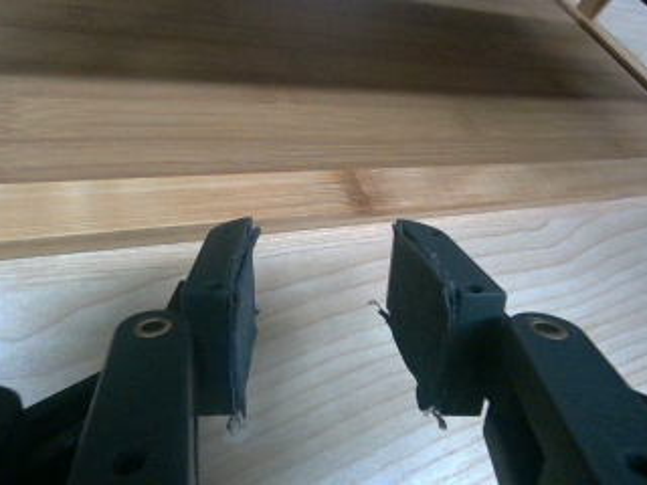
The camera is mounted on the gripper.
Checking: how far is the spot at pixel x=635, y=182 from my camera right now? About 25.2 centimeters.
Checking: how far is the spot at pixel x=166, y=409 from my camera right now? About 5.5 centimeters.
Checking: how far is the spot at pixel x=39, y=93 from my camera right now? About 14.9 centimeters.
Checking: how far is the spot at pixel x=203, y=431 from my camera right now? About 11.2 centimeters.
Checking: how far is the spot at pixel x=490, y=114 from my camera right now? About 25.1 centimeters.
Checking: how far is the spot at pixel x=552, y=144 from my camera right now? About 25.5 centimeters.
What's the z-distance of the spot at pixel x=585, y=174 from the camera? Its depth is about 23.5 centimeters.
